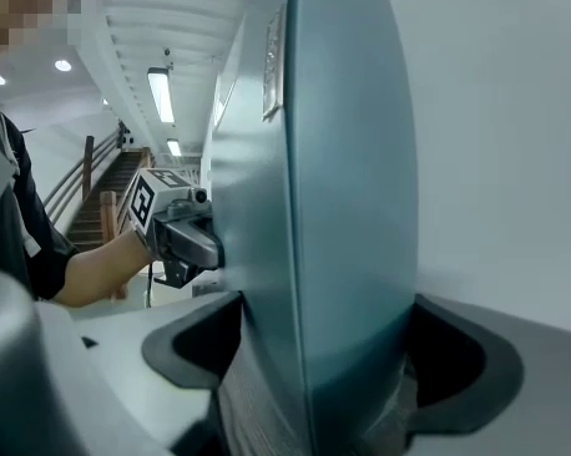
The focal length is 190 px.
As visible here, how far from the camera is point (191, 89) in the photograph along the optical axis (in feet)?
6.166

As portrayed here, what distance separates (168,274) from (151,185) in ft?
0.419

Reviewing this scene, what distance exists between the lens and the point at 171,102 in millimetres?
1781

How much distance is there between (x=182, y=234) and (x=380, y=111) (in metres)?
0.218

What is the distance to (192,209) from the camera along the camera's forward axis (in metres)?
0.265

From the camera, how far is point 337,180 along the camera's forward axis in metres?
0.046

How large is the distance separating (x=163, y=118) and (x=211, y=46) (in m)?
1.237

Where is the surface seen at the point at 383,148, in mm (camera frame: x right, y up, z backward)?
(29, 24, -49)

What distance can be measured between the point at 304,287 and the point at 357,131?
4.5 cm

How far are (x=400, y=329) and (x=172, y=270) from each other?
28.5cm

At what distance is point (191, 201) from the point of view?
0.876 feet

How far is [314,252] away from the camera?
0.151ft

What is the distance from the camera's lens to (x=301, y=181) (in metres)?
0.044

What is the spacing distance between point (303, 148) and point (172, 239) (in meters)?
0.222

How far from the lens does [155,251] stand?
24.3 centimetres

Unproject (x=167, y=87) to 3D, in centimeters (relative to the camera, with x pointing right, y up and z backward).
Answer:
(-124.1, 132.7, -147.2)

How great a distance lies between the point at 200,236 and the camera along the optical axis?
20.3cm

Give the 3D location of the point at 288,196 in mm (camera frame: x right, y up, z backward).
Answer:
(1, 8, -45)
